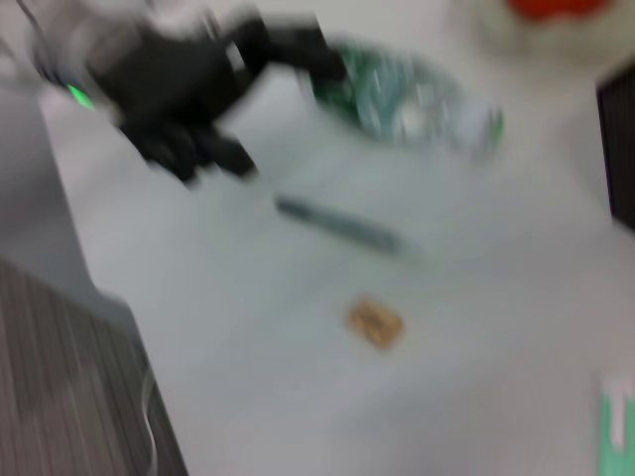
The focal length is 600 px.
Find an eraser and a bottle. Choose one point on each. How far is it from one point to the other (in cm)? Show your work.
Eraser: pixel (375, 324), depth ≈ 35.1 cm
Bottle: pixel (407, 100), depth ≈ 38.9 cm
Difference in the image plane ≈ 14.2 cm
Depth difference = 38.9 - 35.1 = 3.8 cm
Distance = √(difference in the image plane² + depth difference²) = √(14.2² + 3.8²) = 14.7 cm
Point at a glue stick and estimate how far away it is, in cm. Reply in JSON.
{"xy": [337, 227], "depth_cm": 41.5}
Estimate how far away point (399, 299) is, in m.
0.367
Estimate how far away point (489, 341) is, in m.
0.329
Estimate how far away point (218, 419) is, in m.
0.370
